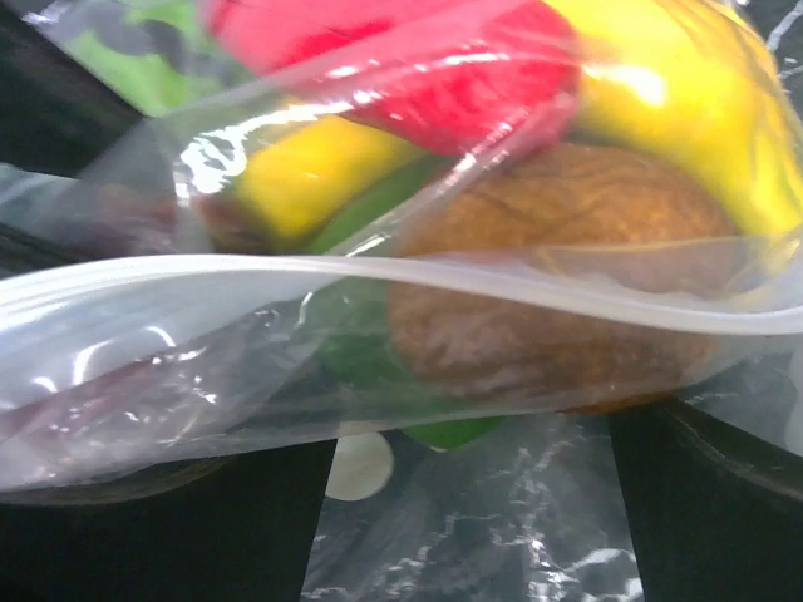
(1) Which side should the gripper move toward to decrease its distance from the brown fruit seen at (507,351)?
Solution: right
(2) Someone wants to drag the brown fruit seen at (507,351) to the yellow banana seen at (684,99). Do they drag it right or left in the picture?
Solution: right
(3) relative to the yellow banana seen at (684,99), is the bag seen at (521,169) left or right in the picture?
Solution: left
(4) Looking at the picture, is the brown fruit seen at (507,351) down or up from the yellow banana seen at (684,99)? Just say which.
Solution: down
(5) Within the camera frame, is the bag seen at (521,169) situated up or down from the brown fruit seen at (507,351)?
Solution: up
